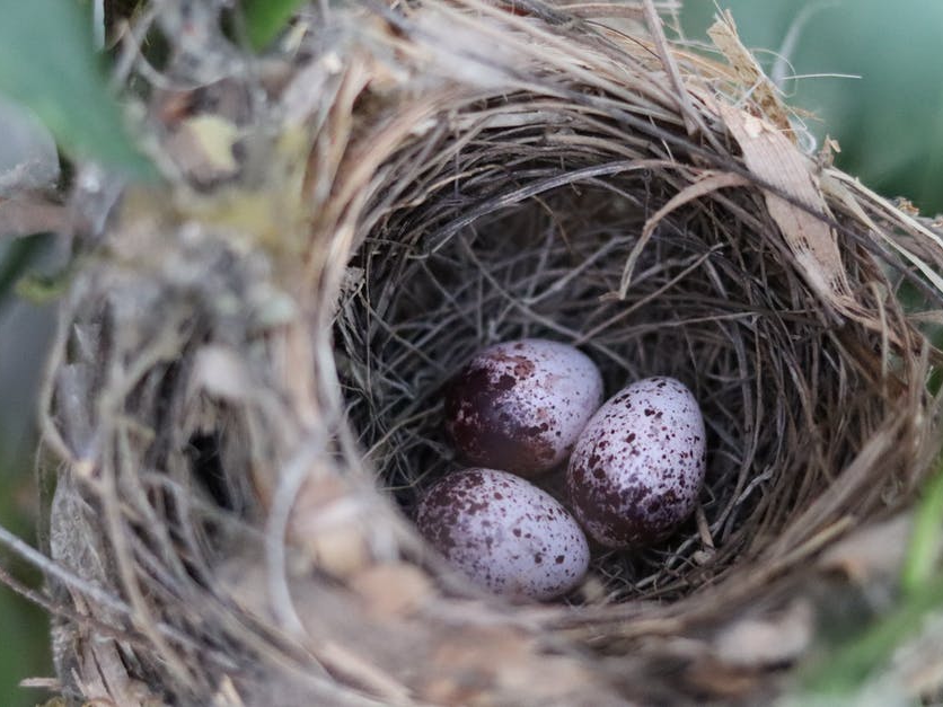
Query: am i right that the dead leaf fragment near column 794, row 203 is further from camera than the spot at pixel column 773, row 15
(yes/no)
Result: No.
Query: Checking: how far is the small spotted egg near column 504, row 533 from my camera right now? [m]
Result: 0.127 metres.
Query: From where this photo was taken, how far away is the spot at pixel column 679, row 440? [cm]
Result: 13.4 centimetres.
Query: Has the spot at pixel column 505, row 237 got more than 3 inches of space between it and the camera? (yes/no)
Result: Yes.
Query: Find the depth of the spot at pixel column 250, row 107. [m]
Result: 0.094 metres.
